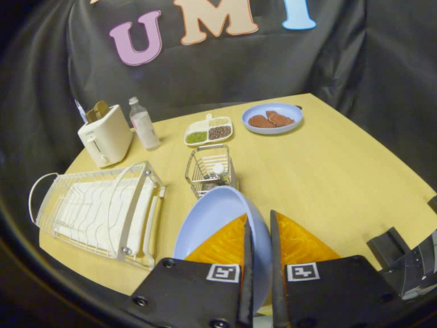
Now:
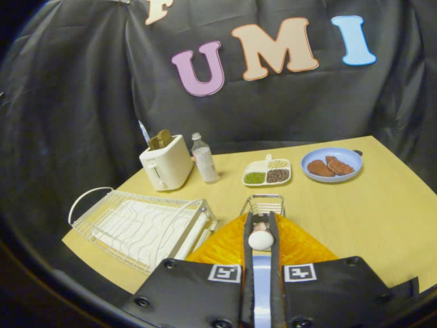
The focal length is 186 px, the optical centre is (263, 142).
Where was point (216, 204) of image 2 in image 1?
[161, 168]
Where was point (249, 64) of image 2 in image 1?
[188, 29]
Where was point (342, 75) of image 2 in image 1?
[281, 38]
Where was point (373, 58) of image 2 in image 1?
[313, 24]
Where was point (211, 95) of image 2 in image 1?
[147, 63]
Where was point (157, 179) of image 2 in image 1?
[98, 154]
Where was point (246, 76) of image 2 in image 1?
[184, 41]
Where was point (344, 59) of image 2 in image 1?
[284, 24]
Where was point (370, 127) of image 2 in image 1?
[309, 85]
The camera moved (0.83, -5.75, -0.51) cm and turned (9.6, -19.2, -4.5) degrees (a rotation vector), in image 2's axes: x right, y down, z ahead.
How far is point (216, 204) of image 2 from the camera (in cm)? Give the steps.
Same point in image 1: (161, 168)
Lens distortion: too large to triangulate
Depth ≈ 50.6 cm
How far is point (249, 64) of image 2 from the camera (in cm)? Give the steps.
Same point in image 1: (188, 29)
Lens distortion: too large to triangulate
Depth ≈ 78.6 cm
